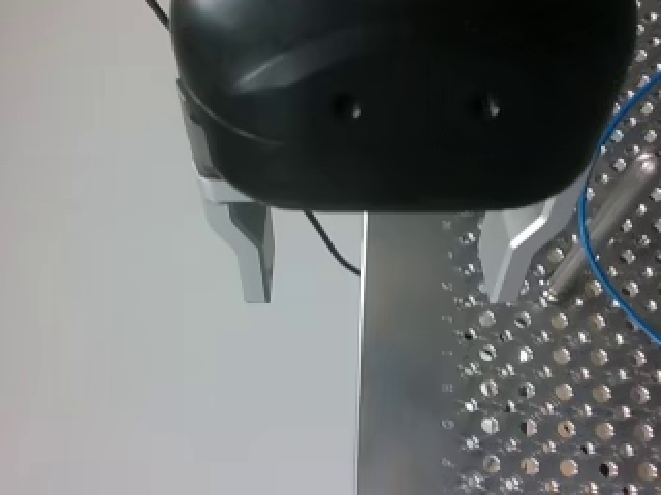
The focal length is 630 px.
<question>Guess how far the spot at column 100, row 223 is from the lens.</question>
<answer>44.0 inches</answer>
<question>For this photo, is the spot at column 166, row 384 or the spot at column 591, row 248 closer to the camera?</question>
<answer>the spot at column 591, row 248</answer>
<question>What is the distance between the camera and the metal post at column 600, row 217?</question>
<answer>10.7 inches</answer>
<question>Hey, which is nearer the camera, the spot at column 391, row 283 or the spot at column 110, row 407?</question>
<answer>the spot at column 391, row 283</answer>
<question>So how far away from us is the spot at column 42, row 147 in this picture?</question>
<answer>46.7 inches</answer>
